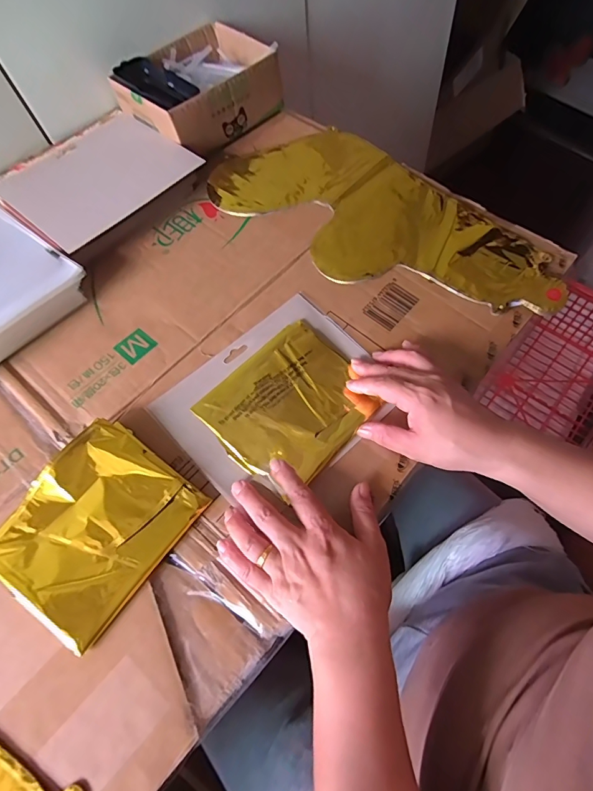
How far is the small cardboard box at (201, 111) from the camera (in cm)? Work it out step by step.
Opposite edges: (134, 117), (276, 48)
Real size: about 21.3 cm
Apparent size = sqrt((276 - 134)^2 + (117 - 48)^2) = 158 px
Focal length: about 410 px
Distance = focal length * real size / apparent size = 410 * 21.3 / 158 = 55.3 cm
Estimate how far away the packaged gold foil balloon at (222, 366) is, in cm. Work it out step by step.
Opposite edges: (246, 331), (380, 509)
Real size: about 21.7 cm
Apparent size = sqrt((380 - 246)^2 + (509 - 331)^2) = 223 px
Distance = focal length * real size / apparent size = 410 * 21.7 / 223 = 39.9 cm
